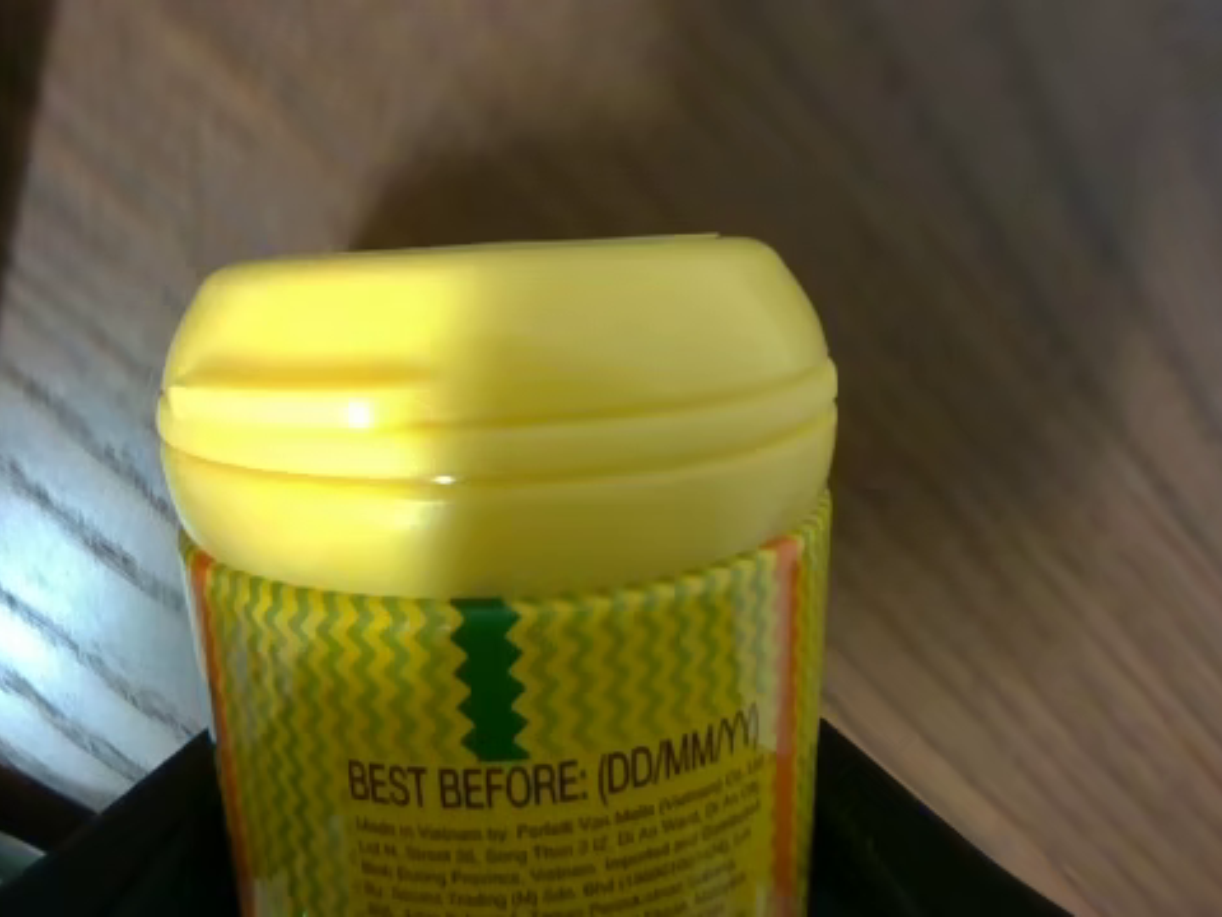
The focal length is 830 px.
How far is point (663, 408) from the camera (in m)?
0.056
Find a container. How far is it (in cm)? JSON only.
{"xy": [497, 434], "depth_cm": 5.4}
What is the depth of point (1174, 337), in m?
0.129
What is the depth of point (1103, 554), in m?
0.134
